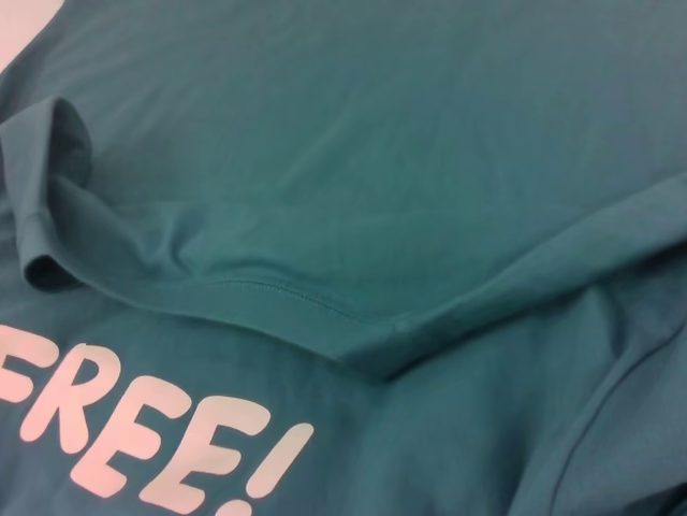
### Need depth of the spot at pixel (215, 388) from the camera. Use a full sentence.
The range from the camera to the spot at pixel (215, 388) is 11.3 in.

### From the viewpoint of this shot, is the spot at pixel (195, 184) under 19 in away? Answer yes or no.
Yes.

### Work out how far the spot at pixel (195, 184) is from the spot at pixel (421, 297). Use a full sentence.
As the crow flies, the spot at pixel (195, 184) to the spot at pixel (421, 297) is 6.2 in.

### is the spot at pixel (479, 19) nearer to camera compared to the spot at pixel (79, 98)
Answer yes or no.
Yes.

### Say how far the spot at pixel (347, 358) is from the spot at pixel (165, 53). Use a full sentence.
The distance from the spot at pixel (347, 358) to the spot at pixel (165, 53) is 11.9 in.

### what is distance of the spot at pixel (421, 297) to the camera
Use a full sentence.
The distance between the camera and the spot at pixel (421, 297) comes out to 11.3 in.

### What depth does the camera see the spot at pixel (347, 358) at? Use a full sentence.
The camera is separated from the spot at pixel (347, 358) by 10.8 in.

